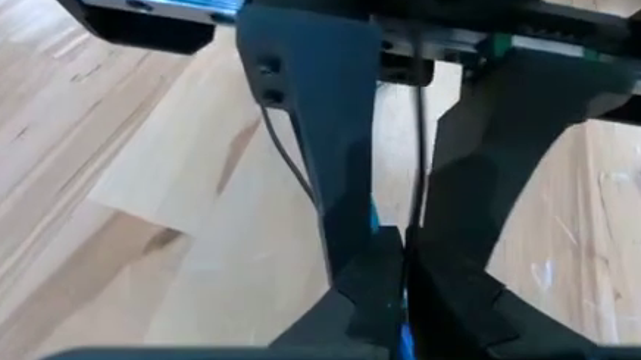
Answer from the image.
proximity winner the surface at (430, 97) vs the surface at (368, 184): surface at (368, 184)
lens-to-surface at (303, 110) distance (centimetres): 10
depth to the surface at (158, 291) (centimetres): 17
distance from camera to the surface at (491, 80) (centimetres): 11
